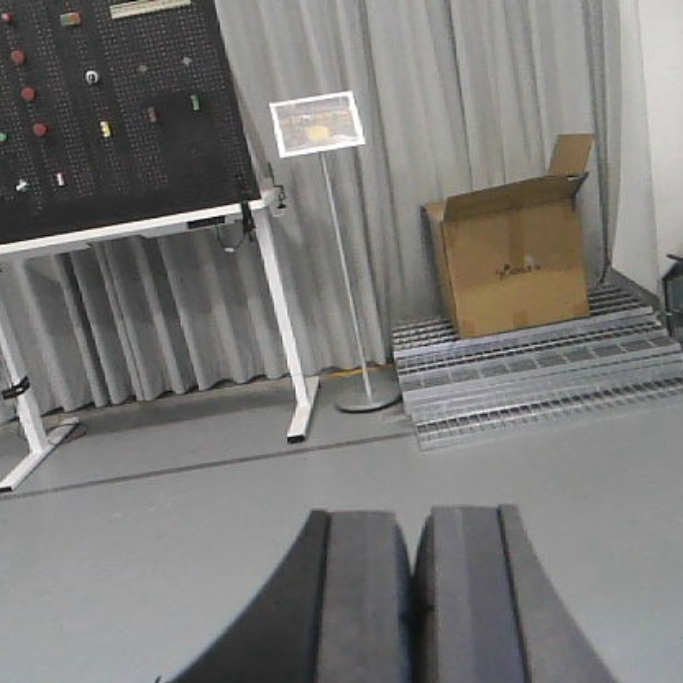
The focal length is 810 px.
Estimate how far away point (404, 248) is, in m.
3.459
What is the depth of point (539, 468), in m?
2.317
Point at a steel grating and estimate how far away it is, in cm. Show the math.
Position in the image: (606, 362)
Edge pixels: (402, 389), (668, 337)
Apparent size = sqrt((668 - 402)**2 + (389 - 337)**2) = 271 px
Real size ~ 93.8 cm
Distance = focal length * real size / apparent size = 810 * 93.8 / 271 = 280.4 cm
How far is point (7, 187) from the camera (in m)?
2.599
